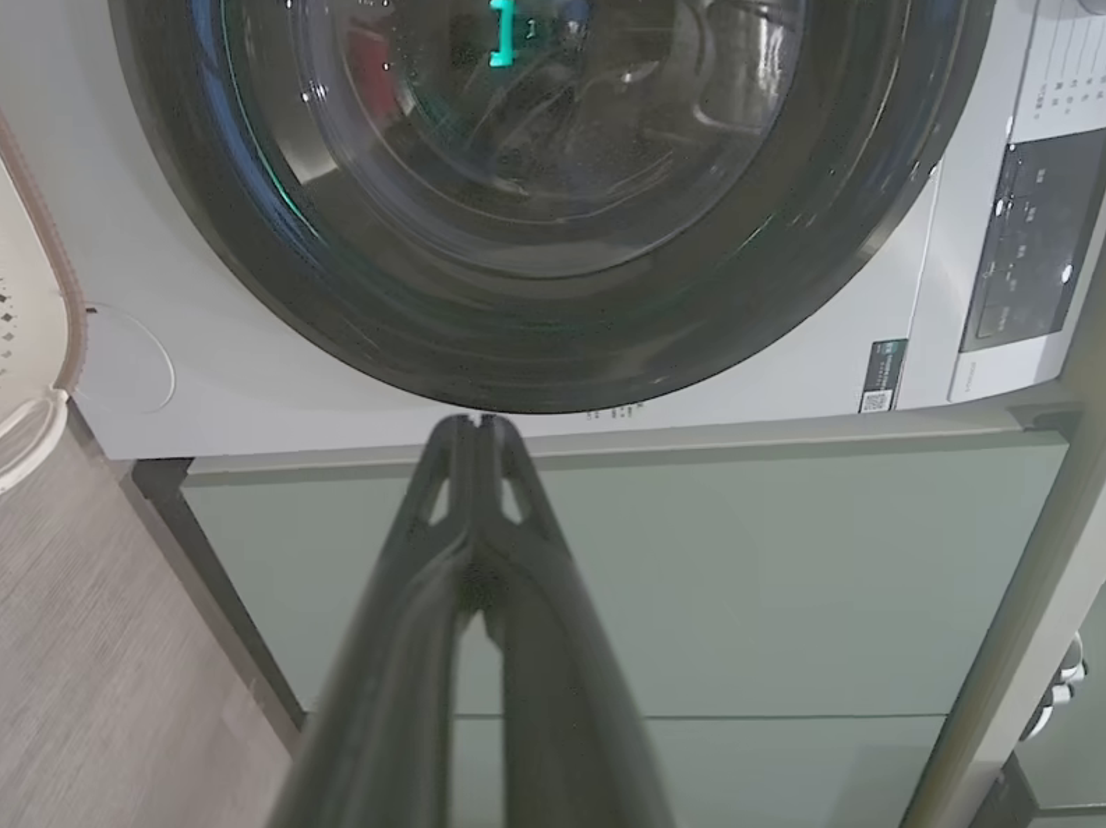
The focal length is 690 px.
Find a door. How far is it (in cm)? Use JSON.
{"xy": [553, 331], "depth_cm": 47.4}
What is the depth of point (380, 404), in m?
0.559
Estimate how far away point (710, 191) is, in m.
0.444
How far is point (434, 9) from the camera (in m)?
0.426
